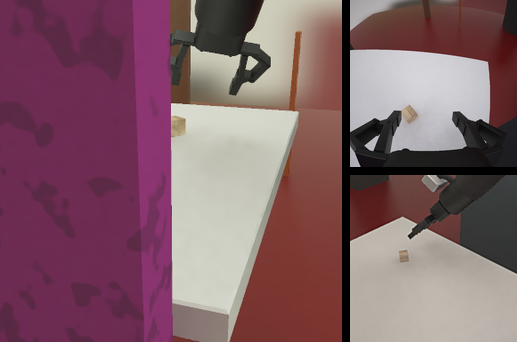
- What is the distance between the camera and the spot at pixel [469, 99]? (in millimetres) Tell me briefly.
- 229 millimetres or so.
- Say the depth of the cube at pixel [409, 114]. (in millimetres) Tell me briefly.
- Estimated at 191 millimetres.
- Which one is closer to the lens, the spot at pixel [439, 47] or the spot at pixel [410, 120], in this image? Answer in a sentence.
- It's the spot at pixel [410, 120].
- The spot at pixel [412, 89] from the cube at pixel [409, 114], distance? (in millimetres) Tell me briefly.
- Around 76 millimetres, point to point.
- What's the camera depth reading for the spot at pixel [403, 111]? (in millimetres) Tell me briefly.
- 195 millimetres or so.
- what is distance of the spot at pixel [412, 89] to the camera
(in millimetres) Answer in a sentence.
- I'd say 253 millimetres.
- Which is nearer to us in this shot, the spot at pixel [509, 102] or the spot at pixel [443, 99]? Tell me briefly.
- the spot at pixel [443, 99]
